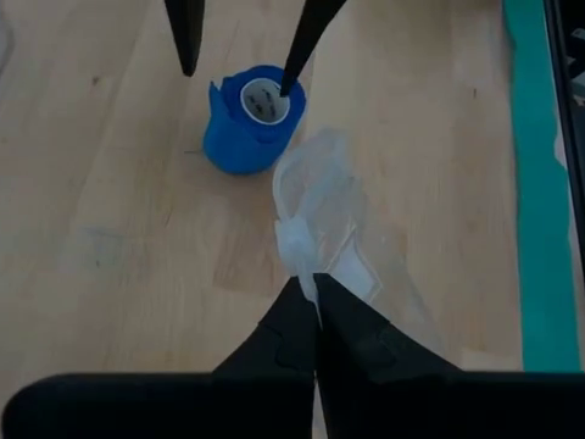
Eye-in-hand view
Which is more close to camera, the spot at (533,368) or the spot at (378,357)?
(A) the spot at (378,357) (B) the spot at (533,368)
A
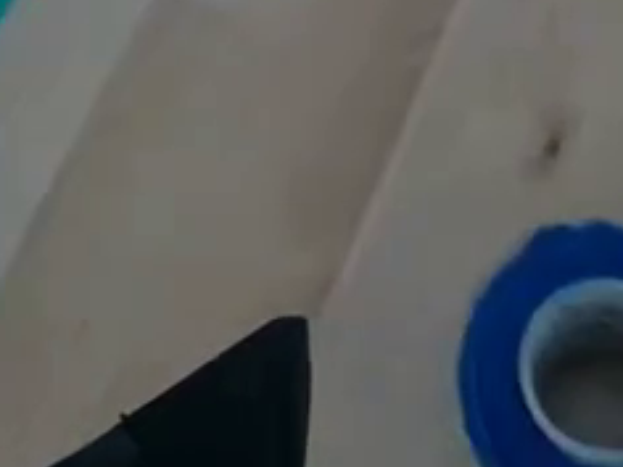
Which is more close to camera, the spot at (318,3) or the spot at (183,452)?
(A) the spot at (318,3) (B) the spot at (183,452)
B
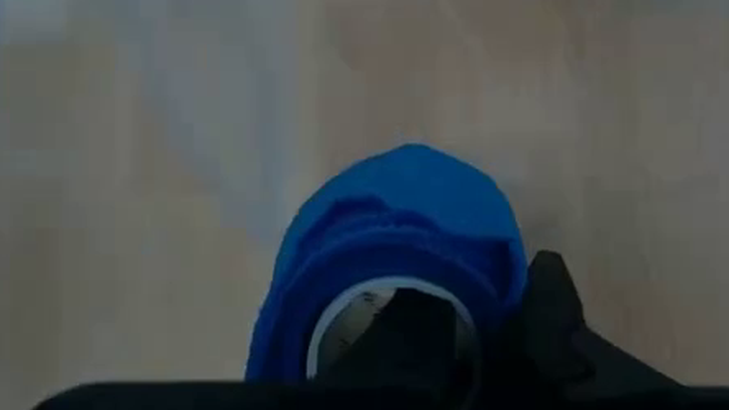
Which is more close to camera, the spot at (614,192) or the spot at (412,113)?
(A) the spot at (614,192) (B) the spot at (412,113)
A
